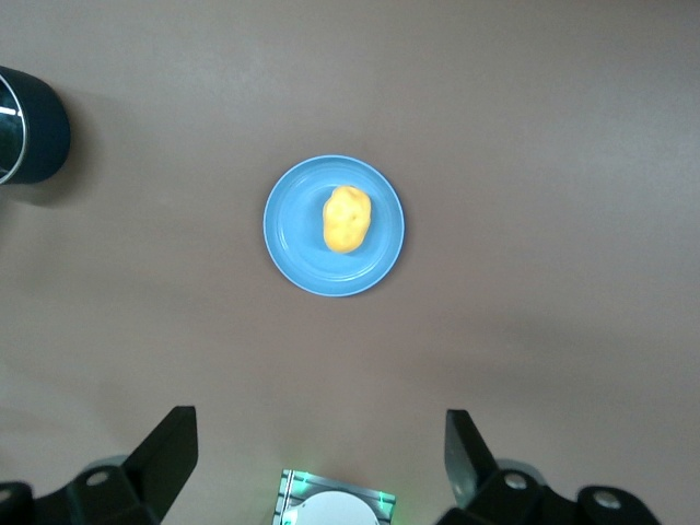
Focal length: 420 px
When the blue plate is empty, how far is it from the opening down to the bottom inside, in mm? 13 millimetres
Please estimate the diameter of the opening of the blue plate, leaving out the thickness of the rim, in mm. 186 millimetres
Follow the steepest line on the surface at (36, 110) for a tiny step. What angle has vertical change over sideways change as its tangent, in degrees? 89 degrees
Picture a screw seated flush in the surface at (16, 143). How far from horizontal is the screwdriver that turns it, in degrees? 88 degrees
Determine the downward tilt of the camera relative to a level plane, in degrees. 77 degrees
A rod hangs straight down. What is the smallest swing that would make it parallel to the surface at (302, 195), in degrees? 81 degrees
